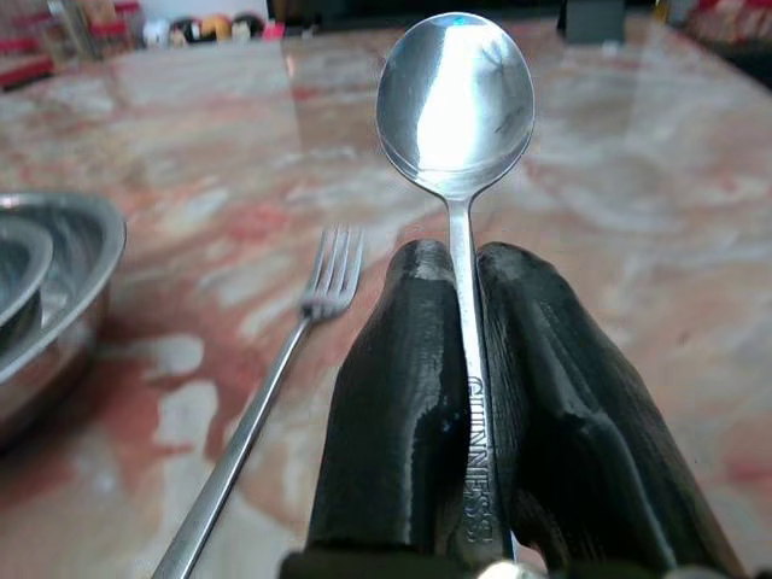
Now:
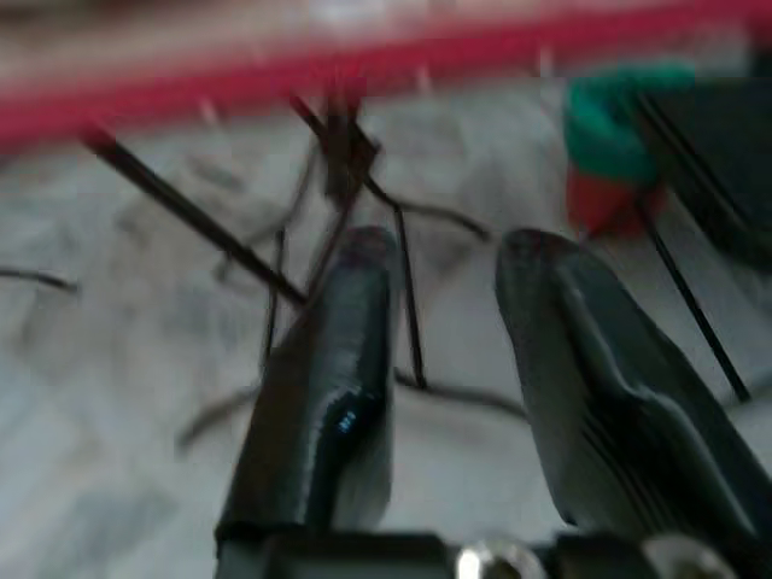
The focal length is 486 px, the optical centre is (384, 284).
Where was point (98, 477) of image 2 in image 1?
out of view
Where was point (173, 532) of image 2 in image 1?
out of view
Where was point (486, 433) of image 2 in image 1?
out of view
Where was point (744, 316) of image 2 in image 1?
out of view
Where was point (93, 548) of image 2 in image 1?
out of view
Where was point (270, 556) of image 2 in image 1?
on the gripper
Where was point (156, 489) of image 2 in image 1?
out of view
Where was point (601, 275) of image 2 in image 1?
on the gripper
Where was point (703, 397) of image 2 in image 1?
on the gripper
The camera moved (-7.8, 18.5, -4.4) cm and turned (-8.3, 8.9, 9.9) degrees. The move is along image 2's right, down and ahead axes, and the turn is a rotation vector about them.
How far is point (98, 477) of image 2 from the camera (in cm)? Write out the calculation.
Match in image 1: out of view, so can't triangulate
Estimated depth: about 81.1 cm
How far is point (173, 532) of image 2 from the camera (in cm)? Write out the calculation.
Match in image 1: out of view, so can't triangulate
Estimated depth: about 75.6 cm
